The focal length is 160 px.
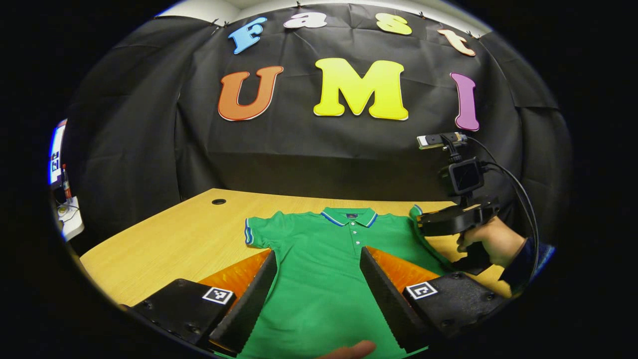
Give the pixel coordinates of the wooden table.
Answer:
[169, 239]

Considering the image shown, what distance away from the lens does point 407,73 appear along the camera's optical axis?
1.389 feet

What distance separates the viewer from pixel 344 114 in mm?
499

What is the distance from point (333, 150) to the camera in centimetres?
53.4

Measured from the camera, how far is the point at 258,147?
55.2cm

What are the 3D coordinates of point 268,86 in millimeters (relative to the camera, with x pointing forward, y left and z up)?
(504, 193, 427)

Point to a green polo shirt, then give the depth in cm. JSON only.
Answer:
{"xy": [319, 269], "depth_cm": 23.0}

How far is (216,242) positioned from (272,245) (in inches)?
5.18

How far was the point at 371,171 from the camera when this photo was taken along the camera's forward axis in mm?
544

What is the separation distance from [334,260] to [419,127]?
560mm

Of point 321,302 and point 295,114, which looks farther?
point 295,114

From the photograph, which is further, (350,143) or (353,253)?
(350,143)

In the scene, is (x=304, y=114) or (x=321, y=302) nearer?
(x=321, y=302)

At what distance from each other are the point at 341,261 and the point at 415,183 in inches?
18.38

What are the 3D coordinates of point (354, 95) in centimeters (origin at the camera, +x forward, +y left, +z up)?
(47.4, -12.6, 34.0)

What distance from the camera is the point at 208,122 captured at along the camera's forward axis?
54.0cm

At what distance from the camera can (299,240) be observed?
315 millimetres

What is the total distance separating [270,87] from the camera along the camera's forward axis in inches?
19.91

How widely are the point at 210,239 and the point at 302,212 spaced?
284 millimetres
